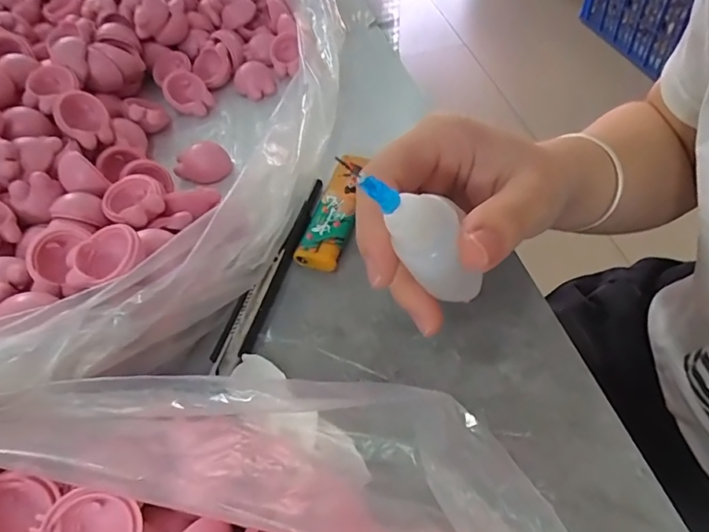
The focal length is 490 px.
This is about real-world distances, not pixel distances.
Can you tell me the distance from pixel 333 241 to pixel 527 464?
13.9 centimetres

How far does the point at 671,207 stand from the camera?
0.344 m

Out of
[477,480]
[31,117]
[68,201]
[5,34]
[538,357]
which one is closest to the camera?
[477,480]

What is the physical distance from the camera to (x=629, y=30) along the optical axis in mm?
1655

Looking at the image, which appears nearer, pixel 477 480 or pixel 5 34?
pixel 477 480

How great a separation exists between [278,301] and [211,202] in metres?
0.072

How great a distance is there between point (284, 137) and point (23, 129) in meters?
0.146

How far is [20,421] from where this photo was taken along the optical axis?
17.1cm

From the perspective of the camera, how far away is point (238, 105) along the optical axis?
35.4 centimetres

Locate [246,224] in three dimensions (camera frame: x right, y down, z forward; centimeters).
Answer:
(-5.5, -2.1, 24.8)

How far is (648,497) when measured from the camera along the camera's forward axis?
0.614 feet

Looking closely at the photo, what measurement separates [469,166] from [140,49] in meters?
0.277

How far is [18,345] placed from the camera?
180mm

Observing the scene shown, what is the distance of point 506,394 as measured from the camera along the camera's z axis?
0.215 metres

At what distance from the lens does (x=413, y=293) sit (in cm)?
18.9

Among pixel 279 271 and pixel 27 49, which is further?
pixel 27 49

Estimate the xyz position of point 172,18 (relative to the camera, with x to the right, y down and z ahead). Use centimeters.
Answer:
(-13.1, -17.8, 35.4)

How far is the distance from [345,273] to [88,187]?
145 mm

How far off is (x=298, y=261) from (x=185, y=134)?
14.3 cm

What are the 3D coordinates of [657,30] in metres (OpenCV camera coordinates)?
(0.964, -0.750, 1.550)

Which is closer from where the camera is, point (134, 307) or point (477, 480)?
point (477, 480)

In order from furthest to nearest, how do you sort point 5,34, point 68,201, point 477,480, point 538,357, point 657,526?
point 5,34 → point 68,201 → point 538,357 → point 657,526 → point 477,480

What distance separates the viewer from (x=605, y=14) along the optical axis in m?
1.739
